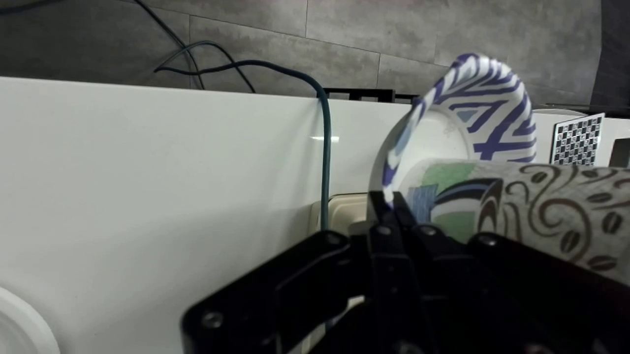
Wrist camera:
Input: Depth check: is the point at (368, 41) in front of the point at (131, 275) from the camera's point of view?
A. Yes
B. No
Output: B
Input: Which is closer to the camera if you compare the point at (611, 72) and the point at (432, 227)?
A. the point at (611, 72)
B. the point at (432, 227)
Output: B
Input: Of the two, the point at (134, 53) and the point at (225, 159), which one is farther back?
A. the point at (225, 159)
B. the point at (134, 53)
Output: B
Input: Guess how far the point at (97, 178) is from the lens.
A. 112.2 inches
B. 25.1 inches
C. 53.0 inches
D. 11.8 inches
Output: D
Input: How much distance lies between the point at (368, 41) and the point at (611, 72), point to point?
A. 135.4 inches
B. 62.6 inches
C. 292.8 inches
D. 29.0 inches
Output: A
